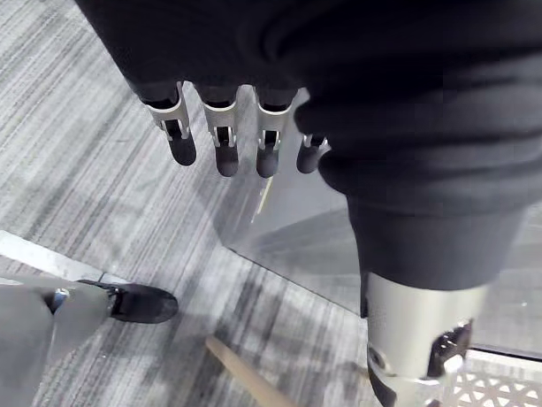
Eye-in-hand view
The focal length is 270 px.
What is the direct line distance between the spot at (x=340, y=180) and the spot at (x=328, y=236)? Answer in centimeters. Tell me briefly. Looks like 27.0 centimetres.
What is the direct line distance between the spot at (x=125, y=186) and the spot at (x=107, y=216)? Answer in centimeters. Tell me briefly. Looks like 6.6 centimetres.
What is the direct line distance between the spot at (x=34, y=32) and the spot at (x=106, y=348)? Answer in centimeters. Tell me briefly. Looks like 64.1 centimetres.
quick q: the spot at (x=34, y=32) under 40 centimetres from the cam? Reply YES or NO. NO.
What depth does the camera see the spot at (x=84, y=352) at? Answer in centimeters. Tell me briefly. It's 46.4 centimetres away.
